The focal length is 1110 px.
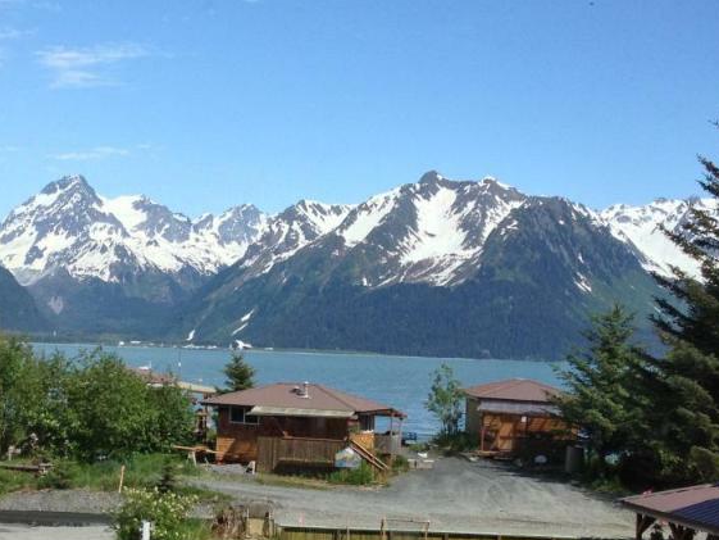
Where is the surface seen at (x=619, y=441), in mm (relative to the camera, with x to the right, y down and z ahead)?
(12044, 8094, 53055)

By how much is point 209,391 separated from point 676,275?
111 ft

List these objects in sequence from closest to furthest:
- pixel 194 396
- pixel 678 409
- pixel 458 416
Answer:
pixel 678 409
pixel 194 396
pixel 458 416

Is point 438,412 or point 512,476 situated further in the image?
point 438,412

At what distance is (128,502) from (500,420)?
41.2 meters

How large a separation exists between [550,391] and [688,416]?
85.6 feet

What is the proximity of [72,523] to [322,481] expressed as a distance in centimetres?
1423

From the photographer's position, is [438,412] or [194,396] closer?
[194,396]

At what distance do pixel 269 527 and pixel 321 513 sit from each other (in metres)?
5.75

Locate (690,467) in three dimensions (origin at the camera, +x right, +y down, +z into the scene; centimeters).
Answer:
(1181, 717, 4114)

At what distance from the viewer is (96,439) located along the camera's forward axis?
1980 inches

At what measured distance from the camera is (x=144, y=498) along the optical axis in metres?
27.1

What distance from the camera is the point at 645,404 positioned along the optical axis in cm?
4481

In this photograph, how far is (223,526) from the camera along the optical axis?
33.1 meters

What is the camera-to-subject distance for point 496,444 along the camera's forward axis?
65.4 meters

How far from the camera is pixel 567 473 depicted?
55114 millimetres

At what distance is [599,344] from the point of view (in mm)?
60107

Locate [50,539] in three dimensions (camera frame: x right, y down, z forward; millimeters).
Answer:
(-9470, 8276, 32794)

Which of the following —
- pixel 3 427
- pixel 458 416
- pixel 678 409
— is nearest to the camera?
pixel 678 409

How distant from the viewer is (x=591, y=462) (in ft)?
177

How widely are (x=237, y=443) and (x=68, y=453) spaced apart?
26.9 feet

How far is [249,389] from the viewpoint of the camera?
58110 mm

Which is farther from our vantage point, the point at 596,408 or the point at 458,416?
the point at 458,416
